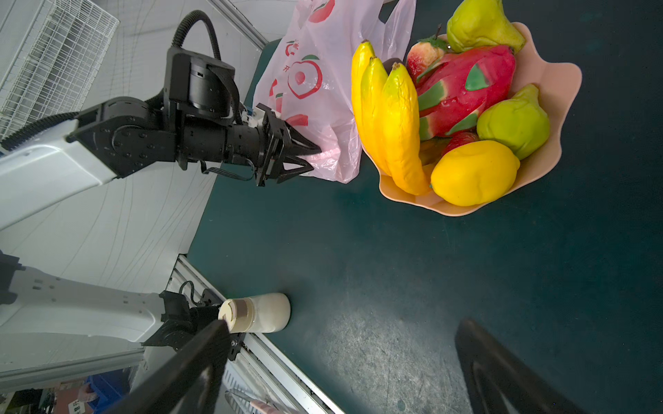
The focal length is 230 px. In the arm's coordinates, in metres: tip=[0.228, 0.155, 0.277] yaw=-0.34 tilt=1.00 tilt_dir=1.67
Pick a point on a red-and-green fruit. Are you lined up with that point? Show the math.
Red-and-green fruit: at (466, 90)
Spot straight below the gripper: (450, 313)
Offset right in the picture ≈ 0.073 m
Offset up in the picture ≈ 0.219 m
Picture right, in the arm's axes = (cos(yaw), sin(yaw)) = (cos(-0.34), sin(-0.34)) = (0.943, -0.333)
Picture up, in the arm's axes = (-sin(yaw), cos(yaw)) = (0.333, 0.943)
Move = offset right · picture right + offset up · picture up = 0.073 · (0.943, -0.333) + 0.219 · (0.333, 0.943) = (0.142, 0.182) m
Target = tip + move = (0.228, 0.155) + (0.142, 0.182) = (0.370, 0.337) m
Length of the move = √(0.142² + 0.182²) = 0.231 m
Lined up (within 0.02 m)? 0.231 ≥ 0.02, so no
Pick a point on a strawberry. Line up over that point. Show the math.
Strawberry: at (425, 53)
Spot straight below the gripper: (450, 313)
Offset right in the picture ≈ 0.039 m (measured parallel to the ground, though from here the point appears left of the landing spot)
Offset up in the picture ≈ 0.299 m
Picture right, in the arm's axes = (cos(yaw), sin(yaw)) = (cos(-0.34), sin(-0.34)) = (0.943, -0.333)
Picture up, in the arm's axes = (-sin(yaw), cos(yaw)) = (0.333, 0.943)
Move = offset right · picture right + offset up · picture up = 0.039 · (0.943, -0.333) + 0.299 · (0.333, 0.943) = (0.136, 0.269) m
Target = tip + move = (0.228, 0.155) + (0.136, 0.269) = (0.364, 0.424) m
Length of the move = √(0.136² + 0.269²) = 0.301 m
Lined up before the move (within 0.02 m)? 0.301 ≥ 0.02, so no
